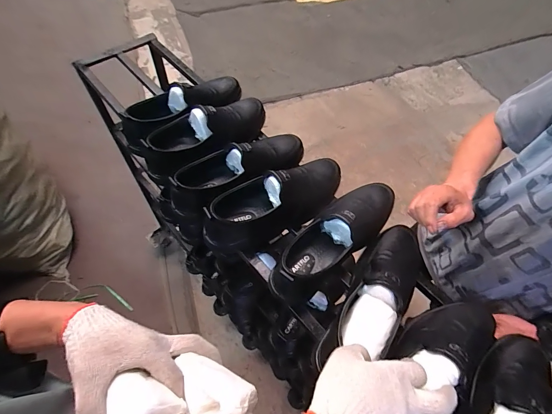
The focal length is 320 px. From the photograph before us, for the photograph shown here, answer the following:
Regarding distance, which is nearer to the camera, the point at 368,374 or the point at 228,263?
the point at 368,374

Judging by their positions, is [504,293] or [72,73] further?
[72,73]

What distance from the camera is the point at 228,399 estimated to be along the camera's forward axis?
0.336 meters

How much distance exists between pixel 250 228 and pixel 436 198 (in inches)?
12.67

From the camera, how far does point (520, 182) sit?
0.620 metres

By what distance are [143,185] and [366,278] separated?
1022 mm

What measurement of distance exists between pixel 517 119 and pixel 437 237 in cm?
33.3

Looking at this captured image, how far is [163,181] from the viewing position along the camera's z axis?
0.630 metres

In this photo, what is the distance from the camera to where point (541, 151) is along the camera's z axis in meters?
0.611

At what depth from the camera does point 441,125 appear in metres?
2.339

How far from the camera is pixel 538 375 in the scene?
460 millimetres

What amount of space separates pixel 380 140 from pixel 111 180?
1837mm

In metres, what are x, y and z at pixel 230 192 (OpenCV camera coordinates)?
(-0.080, -0.026, 0.550)

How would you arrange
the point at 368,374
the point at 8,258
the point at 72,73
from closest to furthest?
the point at 368,374 < the point at 8,258 < the point at 72,73

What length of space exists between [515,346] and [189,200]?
56.4 cm

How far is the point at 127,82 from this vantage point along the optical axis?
915 millimetres

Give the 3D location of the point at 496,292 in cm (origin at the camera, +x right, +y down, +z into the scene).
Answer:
(50.1, 19.3, 73.1)

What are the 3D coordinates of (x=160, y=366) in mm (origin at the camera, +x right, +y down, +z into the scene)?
(-130, 180, 357)

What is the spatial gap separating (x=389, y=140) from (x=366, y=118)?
0.827ft

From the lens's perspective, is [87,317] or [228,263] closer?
[87,317]

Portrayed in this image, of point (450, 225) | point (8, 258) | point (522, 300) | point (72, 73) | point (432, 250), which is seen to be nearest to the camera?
point (450, 225)

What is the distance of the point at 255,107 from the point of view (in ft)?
2.376

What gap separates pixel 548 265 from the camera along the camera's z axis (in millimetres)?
610
